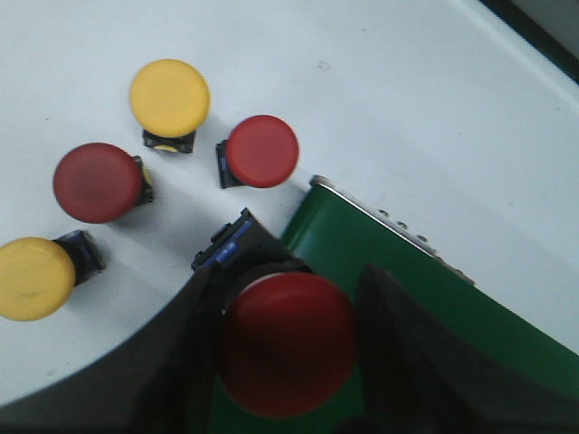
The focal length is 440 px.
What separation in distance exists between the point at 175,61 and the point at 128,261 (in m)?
0.133

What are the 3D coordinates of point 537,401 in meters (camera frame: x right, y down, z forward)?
(0.035, 0.029, 0.063)

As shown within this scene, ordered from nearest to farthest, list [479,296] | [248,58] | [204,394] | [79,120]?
[204,394] < [479,296] < [79,120] < [248,58]

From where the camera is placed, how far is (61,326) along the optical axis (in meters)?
0.271

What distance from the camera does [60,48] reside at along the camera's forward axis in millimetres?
275

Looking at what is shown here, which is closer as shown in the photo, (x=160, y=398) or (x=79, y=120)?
(x=160, y=398)

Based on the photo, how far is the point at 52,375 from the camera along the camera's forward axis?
0.269 metres

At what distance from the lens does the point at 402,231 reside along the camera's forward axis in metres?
0.246

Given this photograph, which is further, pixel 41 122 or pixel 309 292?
pixel 41 122

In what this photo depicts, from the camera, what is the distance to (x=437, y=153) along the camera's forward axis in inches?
13.06

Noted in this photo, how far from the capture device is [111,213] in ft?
0.686

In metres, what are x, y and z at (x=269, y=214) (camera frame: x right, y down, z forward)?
(-0.014, 0.012, 0.301)

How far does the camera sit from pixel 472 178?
33.8 cm

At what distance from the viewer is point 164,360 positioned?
0.075 metres

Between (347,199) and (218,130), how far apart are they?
0.107m

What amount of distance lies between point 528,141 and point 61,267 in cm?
33.5

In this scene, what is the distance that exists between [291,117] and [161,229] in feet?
0.376

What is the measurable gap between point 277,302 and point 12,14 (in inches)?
10.44

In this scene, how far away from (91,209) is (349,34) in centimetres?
21.3

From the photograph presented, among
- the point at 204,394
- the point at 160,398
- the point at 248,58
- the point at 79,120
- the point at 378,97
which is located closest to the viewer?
the point at 160,398

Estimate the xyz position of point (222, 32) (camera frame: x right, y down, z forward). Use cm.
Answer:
(-4.6, -11.0, 29.8)

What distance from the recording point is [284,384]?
0.115 m

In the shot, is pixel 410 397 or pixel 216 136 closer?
pixel 410 397
